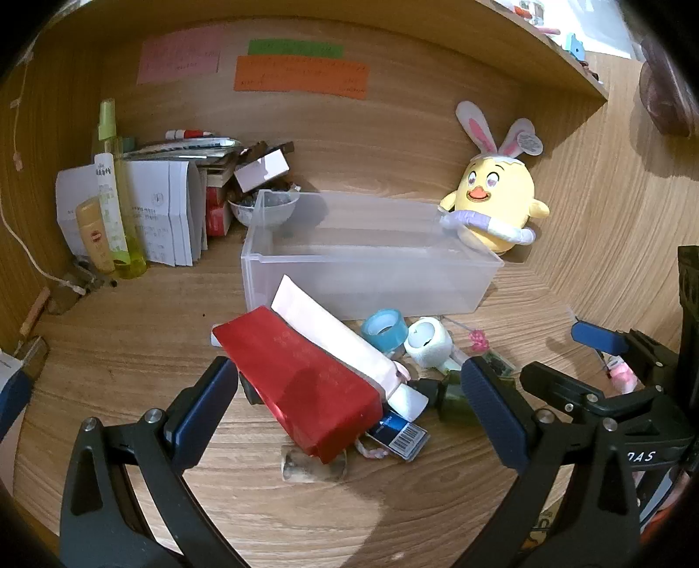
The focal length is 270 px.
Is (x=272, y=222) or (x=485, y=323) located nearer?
(x=485, y=323)

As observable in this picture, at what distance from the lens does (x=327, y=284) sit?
225mm

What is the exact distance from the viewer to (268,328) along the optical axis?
20.0 cm

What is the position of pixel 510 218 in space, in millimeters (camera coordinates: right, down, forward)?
(254, -102, 361)

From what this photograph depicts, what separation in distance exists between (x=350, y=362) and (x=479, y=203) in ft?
1.13

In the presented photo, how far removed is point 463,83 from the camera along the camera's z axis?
1.171 ft

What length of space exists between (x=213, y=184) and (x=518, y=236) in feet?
1.43

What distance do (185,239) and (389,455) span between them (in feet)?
0.98

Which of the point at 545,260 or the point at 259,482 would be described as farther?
the point at 545,260

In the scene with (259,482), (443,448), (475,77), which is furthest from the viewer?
(475,77)

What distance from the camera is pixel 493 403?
0.247ft

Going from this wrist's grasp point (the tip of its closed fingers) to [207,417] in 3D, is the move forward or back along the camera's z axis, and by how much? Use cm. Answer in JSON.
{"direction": "back", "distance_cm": 5.7}

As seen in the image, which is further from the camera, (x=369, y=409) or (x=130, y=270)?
(x=130, y=270)

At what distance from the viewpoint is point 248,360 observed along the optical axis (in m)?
0.17

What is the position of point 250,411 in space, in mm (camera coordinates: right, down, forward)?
(-72, 93, 171)

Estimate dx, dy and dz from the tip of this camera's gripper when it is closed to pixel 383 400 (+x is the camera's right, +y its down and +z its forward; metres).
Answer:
(0.023, 0.046, 0.040)

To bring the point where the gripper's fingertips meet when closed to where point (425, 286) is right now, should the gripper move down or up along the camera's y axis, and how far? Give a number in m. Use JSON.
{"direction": "up", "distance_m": 0.032}

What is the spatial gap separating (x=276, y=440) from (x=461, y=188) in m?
0.47

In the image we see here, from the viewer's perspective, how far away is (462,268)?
0.25 meters

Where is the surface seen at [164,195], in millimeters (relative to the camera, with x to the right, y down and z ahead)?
(-206, -97, 235)

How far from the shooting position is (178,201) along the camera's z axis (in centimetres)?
24.1

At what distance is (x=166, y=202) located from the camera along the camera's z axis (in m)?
0.24

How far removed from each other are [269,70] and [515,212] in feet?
1.45

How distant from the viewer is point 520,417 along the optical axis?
61 mm

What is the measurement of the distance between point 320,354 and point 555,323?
0.34 m

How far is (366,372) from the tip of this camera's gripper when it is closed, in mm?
60

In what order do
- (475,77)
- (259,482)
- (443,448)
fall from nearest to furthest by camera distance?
(259,482) → (443,448) → (475,77)
